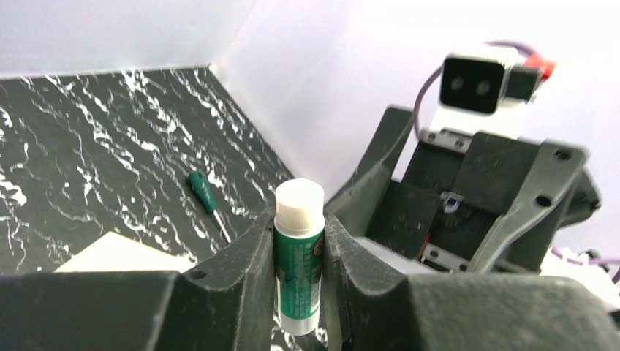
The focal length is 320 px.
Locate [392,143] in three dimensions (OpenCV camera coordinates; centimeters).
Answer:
(6.0, -2.4, 21.5)

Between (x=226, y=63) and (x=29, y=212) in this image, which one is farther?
(x=226, y=63)

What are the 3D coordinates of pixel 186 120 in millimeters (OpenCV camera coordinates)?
(-258, -128, 692)

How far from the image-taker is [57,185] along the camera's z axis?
44.3cm

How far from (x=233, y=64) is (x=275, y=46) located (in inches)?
5.69

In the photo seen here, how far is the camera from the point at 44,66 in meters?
0.51

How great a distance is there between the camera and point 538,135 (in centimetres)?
60.1

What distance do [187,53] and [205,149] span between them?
0.854ft

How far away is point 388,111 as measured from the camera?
23.4 cm

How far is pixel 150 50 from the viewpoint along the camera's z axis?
0.66 m

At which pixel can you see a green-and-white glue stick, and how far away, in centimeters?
(299,256), 11.7 centimeters

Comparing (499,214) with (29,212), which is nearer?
(499,214)

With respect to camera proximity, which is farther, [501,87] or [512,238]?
[501,87]

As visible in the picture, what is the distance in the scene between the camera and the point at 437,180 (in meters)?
0.23

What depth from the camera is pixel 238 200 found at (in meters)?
0.67

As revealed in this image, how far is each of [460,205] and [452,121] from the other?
0.219 ft

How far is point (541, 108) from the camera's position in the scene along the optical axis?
22.94 inches

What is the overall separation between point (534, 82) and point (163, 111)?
2.106ft
